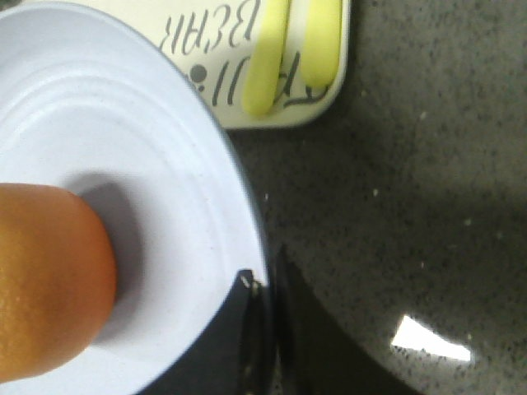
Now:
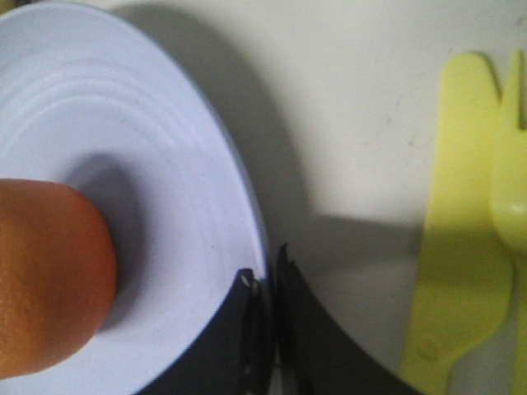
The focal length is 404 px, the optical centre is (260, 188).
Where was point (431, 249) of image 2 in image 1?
out of view
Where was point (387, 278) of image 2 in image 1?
out of view
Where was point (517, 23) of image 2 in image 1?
out of view
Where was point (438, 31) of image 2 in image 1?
out of view
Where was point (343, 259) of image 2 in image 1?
out of view
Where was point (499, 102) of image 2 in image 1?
out of view
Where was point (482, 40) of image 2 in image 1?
out of view
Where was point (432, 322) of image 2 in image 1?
out of view
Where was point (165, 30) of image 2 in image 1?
out of view
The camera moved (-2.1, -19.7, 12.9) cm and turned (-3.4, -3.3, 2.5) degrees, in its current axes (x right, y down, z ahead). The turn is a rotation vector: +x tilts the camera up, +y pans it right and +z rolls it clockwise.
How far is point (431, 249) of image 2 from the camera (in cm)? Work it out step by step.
In image 1: out of view, so can't triangulate
Depth by eye: about 11.2 cm
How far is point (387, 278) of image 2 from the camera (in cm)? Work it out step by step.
In image 1: out of view, so can't triangulate
Depth by eye: about 12.1 cm
